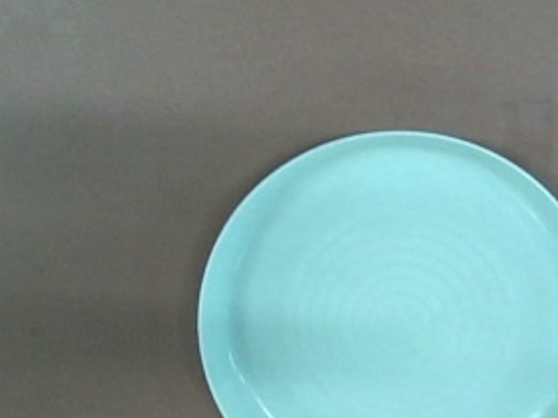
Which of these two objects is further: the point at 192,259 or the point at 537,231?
the point at 192,259

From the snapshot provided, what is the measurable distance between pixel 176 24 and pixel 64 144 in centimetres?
7.6

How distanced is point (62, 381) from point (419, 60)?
0.23 m

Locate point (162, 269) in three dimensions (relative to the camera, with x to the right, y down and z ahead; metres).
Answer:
(-0.055, 0.030, 0.381)

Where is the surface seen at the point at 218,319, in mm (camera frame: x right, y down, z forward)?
(-28, 53, 372)

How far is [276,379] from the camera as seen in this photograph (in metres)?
0.38

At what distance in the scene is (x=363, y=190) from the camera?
1.168ft

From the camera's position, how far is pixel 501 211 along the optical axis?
346 millimetres

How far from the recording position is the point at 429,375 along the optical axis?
36.4 centimetres

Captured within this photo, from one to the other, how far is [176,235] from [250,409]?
91mm

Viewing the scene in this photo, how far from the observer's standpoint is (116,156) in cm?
37.6

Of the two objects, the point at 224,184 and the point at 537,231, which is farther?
the point at 224,184

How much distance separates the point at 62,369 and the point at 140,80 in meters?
0.15

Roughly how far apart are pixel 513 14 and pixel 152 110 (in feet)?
0.55

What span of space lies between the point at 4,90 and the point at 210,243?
0.378 feet

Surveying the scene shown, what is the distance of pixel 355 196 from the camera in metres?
0.36

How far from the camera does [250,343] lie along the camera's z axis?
376 millimetres

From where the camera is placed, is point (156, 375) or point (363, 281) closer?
point (363, 281)

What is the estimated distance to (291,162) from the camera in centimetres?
34.7

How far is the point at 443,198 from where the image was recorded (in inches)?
13.79

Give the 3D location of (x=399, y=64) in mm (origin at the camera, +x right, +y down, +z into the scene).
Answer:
(54, -64, 348)
